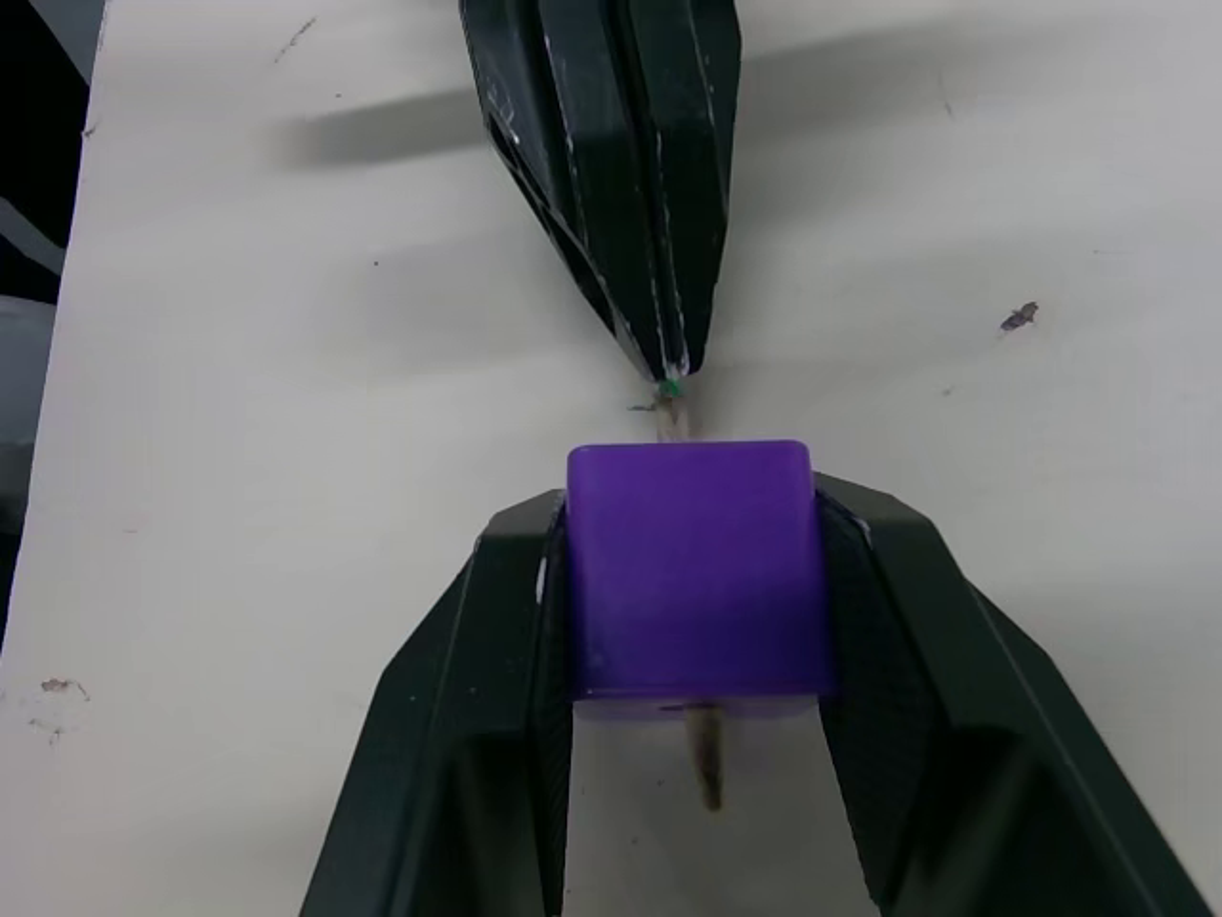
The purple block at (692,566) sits 7.9 centimetres from the camera.
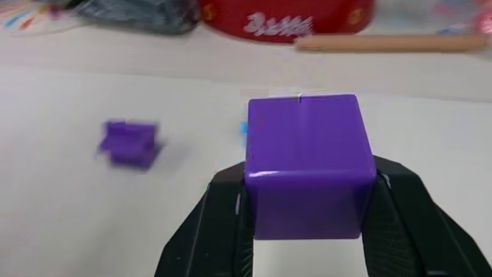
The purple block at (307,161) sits 7.8 centimetres from the camera.
